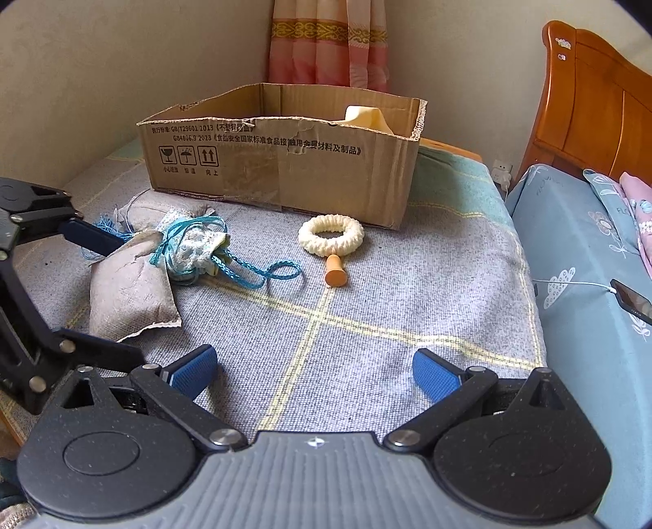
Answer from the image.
(1) is the surface at (497, 130) nearer to camera compared to the surface at (470, 351)
(Y/N)
Solution: N
(2) From this vantage point, how far off is the surface at (448, 114), in centimeters? No need to be exact.
Solution: 101 centimeters
(3) Could you work out the distance between the surface at (296, 272) and the surface at (448, 114), in centimeters? No need to be exact.
Solution: 118 centimeters
(4) Which is closer to the camera if you compare the surface at (486, 99) and the surface at (389, 179)?
Solution: the surface at (389, 179)
(5) Quick one: depth of the surface at (303, 80), in centimeters? No need to be exact.
Solution: 75 centimeters
